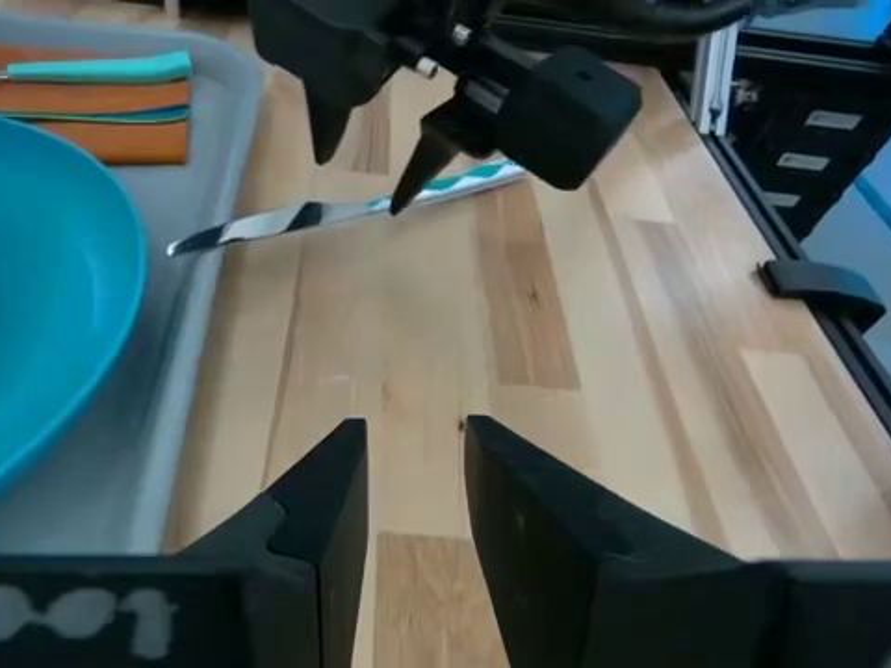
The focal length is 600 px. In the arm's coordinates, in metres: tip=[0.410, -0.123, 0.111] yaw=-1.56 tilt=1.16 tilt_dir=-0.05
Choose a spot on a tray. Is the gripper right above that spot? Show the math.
Tray: pixel (225, 169)
Spot straight below the gripper: (354, 659)
Error right in the picture ≈ -0.078 m
Error up in the picture ≈ 0.230 m
Picture right, in the arm's axes = (cos(yaw), sin(yaw)) = (cos(-1.56), sin(-1.56)) = (0.011, -1.000)
Picture up, in the arm's axes = (-sin(yaw), cos(yaw)) = (1.000, 0.011)
Move = error right × picture right + error up × picture up = -0.078 × (0.011, -1.000) + 0.230 × (1.000, 0.011) = (0.229, 0.081) m
New position = tip + move = (0.410, -0.123) + (0.229, 0.081) = (0.639, -0.042) m
Distance to move = √(0.229² + 0.081²) = 0.243 m
Lined up (within 0.02 m)? 0.243 ≥ 0.02, so no
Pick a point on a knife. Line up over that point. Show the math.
Knife: pixel (273, 223)
Spot straight below the gripper: (354, 659)
Error right in the picture ≈ -0.048 m
Error up in the picture ≈ 0.196 m
Picture right, in the arm's axes = (cos(yaw), sin(yaw)) = (cos(-1.56), sin(-1.56)) = (0.011, -1.000)
Picture up, in the arm's axes = (-sin(yaw), cos(yaw)) = (1.000, 0.011)
Move = error right × picture right + error up × picture up = -0.048 × (0.011, -1.000) + 0.196 × (1.000, 0.011) = (0.195, 0.050) m
New position = tip + move = (0.410, -0.123) + (0.195, 0.050) = (0.605, -0.073) m
Distance to move = √(0.195² + 0.050²) = 0.201 m
Lined up to begin with (within 0.02 m)? 0.201 ≥ 0.02, so no
